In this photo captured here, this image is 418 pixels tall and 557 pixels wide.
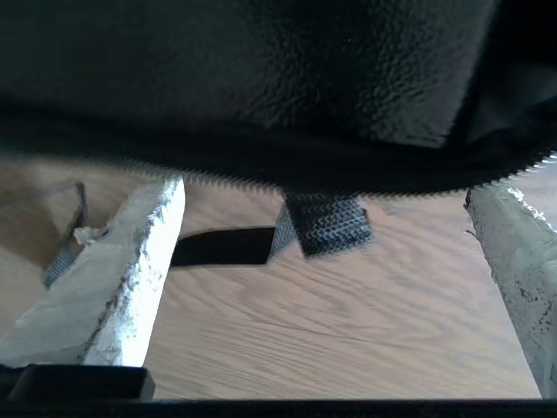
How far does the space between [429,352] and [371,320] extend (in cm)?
6.6

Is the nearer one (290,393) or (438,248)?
(438,248)

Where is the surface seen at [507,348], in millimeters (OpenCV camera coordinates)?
(200, 121, 312)

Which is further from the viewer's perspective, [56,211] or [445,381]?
[445,381]

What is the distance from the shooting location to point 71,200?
274 millimetres

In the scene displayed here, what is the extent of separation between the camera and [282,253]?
0.281 metres

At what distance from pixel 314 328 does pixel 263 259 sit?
0.279ft

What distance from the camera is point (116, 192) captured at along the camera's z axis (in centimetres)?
26.6

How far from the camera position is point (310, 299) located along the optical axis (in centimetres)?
30.2

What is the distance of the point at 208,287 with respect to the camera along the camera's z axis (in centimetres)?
30.4

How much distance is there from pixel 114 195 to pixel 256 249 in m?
0.107

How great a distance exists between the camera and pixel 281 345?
0.332 metres

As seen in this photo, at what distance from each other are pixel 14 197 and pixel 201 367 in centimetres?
21.2

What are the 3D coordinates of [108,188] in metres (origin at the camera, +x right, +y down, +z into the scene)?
(-0.119, -0.014, 0.266)

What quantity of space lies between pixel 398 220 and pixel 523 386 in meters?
0.228

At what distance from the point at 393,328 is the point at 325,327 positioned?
0.057 meters

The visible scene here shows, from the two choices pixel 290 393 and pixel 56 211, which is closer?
pixel 56 211

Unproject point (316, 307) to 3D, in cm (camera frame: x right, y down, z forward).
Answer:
(3.1, 8.1, 30.5)

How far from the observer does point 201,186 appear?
257 millimetres

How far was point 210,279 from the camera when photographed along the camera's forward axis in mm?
299

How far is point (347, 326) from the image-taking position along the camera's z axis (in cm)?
31.3
